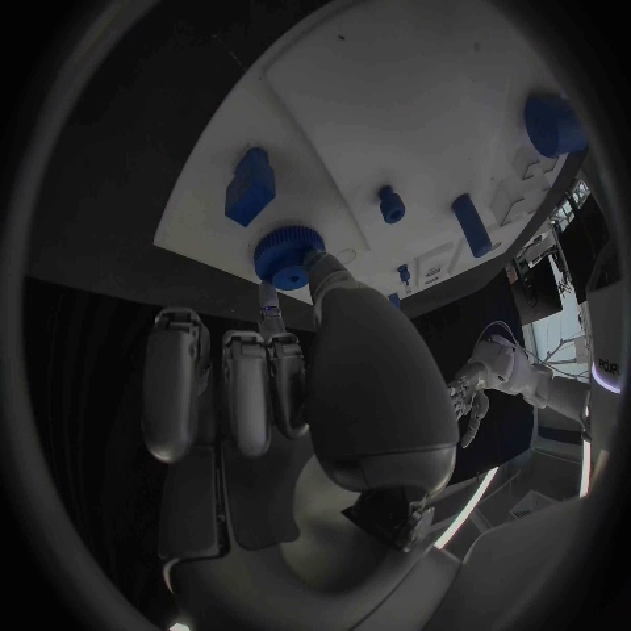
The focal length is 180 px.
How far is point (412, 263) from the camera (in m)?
0.209
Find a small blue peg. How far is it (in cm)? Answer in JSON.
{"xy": [389, 203], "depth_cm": 8.2}
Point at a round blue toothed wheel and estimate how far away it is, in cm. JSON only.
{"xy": [287, 251], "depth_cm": 12.1}
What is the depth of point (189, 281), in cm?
15.2
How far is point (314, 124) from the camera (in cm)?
5.3
